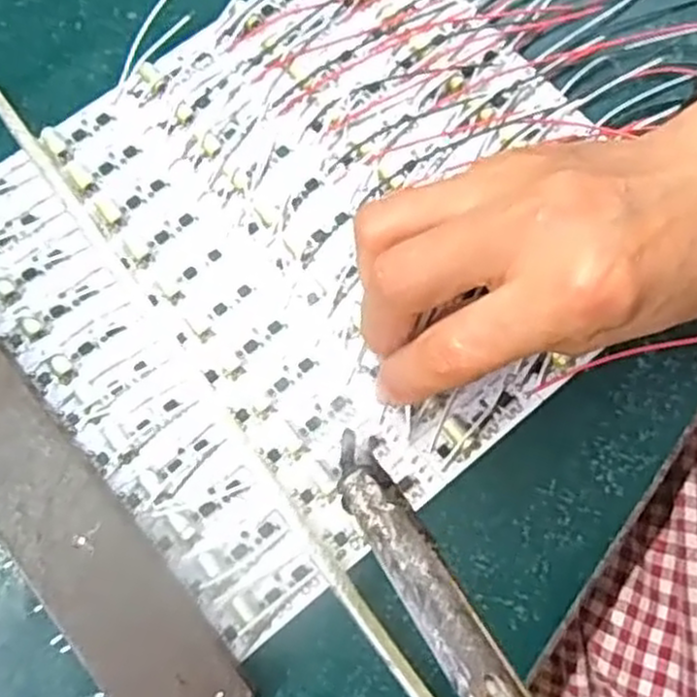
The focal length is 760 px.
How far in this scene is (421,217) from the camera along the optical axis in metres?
0.23

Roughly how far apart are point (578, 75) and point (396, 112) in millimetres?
77

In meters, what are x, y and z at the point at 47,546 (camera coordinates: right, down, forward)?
(-0.094, 0.061, 0.235)

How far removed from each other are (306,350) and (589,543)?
4.61 inches

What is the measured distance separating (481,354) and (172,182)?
0.14 metres

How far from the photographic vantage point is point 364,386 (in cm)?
27.3

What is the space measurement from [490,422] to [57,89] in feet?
0.70

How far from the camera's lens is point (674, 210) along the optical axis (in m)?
0.22

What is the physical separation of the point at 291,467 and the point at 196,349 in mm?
54

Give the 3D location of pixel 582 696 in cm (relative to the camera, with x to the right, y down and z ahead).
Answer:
(10.4, 15.5, 34.9)

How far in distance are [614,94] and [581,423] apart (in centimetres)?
13.7

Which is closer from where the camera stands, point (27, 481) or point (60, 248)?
point (27, 481)

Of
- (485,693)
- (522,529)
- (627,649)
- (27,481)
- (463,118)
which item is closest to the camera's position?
(485,693)

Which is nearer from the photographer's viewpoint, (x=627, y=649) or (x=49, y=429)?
(x=49, y=429)

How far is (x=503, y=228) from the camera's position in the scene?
0.687ft

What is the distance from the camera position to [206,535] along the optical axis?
25.3 cm

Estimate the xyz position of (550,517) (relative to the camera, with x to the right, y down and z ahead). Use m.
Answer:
(0.069, 0.058, 0.266)

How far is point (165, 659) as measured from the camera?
229 millimetres

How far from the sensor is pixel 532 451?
0.889ft

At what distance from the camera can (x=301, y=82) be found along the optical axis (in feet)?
0.98

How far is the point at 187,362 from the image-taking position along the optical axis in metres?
0.27

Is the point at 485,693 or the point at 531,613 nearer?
the point at 485,693

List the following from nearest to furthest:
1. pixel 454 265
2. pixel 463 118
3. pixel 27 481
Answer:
1. pixel 454 265
2. pixel 27 481
3. pixel 463 118
